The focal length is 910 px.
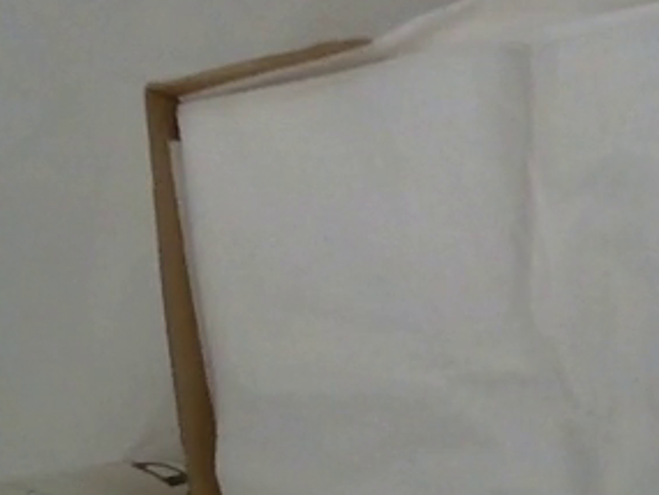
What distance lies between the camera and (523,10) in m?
0.234

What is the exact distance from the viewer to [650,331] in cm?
22.2

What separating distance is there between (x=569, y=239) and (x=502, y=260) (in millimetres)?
18

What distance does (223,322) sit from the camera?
9.98 inches

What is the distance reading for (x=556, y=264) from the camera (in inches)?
9.03

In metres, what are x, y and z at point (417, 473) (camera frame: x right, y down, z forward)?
(0.023, 0.059, 0.239)

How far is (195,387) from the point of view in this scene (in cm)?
25.5

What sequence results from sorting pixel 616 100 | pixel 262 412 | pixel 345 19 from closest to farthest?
pixel 616 100 → pixel 262 412 → pixel 345 19

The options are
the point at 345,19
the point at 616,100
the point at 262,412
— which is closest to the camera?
the point at 616,100

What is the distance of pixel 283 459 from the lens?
0.249 m

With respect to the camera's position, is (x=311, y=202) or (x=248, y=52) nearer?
(x=311, y=202)

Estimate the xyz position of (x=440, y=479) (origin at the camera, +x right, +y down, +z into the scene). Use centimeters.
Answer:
(2.9, 6.1, 23.7)

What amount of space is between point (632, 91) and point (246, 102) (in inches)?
4.13

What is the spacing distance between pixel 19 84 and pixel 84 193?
0.048m

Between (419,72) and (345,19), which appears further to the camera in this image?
(345,19)

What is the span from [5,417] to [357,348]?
0.495 ft

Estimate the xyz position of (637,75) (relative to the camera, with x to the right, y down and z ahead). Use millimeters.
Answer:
(78, -44, 224)

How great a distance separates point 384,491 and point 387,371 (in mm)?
32

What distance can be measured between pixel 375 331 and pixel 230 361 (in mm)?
42

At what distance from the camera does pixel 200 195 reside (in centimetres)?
25.5

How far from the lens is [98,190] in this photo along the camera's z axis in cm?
32.4

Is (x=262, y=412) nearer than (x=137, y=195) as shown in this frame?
Yes

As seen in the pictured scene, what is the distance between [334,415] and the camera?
24.6 centimetres
